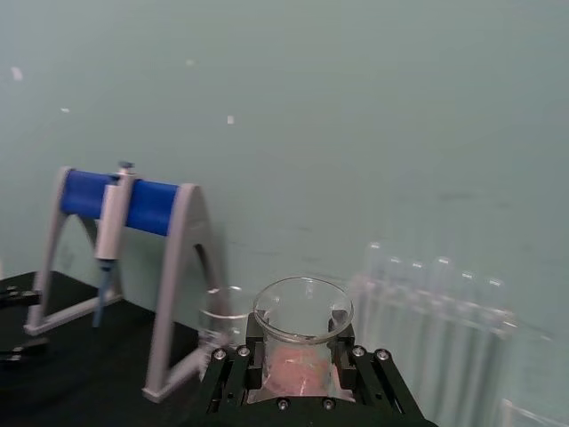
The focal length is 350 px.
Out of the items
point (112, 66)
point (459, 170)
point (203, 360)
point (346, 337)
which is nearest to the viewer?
point (346, 337)

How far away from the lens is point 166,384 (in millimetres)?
453

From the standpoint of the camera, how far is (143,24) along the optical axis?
56.4 cm

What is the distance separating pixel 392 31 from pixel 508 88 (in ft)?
0.435

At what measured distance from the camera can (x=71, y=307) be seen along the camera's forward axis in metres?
0.668

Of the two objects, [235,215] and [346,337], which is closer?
[346,337]

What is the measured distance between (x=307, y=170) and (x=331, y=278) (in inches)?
5.75

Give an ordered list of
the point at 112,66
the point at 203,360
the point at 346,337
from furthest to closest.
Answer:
the point at 112,66
the point at 203,360
the point at 346,337

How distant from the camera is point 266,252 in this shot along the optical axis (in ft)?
1.672

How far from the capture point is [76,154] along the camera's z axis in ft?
2.351

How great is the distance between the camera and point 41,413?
1.350 feet

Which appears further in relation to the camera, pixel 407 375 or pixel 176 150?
pixel 176 150

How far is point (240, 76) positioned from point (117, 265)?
0.456m

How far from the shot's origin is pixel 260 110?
0.477 metres

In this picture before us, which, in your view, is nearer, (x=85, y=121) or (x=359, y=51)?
(x=359, y=51)

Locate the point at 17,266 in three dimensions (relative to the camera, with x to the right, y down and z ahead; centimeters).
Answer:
(-71.9, 14.3, 94.1)

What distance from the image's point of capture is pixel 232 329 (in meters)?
0.435

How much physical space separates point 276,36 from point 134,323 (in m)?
0.524

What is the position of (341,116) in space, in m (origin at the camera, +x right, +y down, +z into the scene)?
(0.072, -0.116, 0.421)

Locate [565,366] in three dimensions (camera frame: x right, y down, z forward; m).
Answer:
(0.283, 0.153, 0.347)

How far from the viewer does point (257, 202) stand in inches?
19.85

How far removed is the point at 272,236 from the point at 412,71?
27.2 cm

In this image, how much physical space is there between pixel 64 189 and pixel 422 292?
21.99 inches
